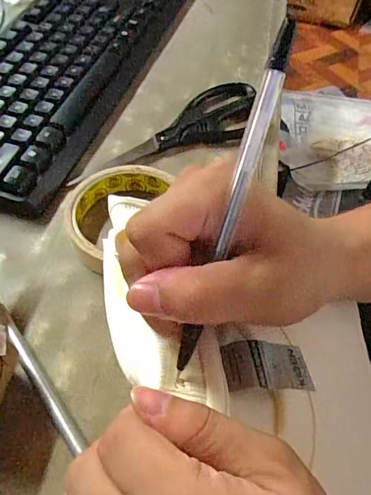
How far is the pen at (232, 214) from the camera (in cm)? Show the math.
Opposite edges: (292, 19), (182, 369)
True size across the line of sight ≈ 14.1 cm
Apparent size = √((292 - 182)² + (369 - 19)²) = 367 px
Focal length ≈ 430 px
Depth = focal length × true size / apparent size = 430 × 14.1 / 367 = 16.5 cm
